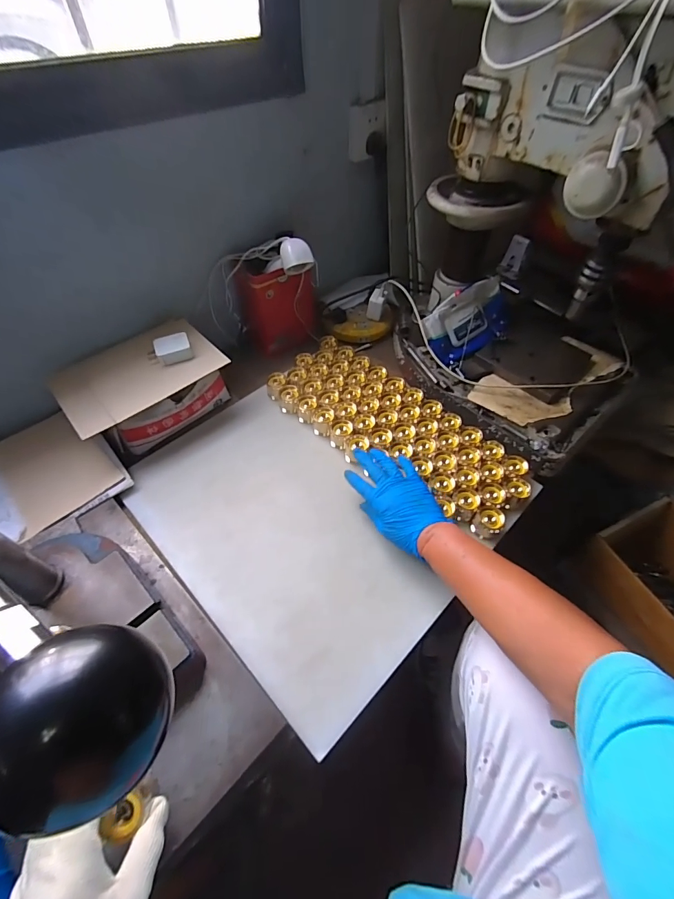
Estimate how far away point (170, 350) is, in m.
0.645
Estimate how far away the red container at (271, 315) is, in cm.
79.1
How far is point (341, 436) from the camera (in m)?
0.670
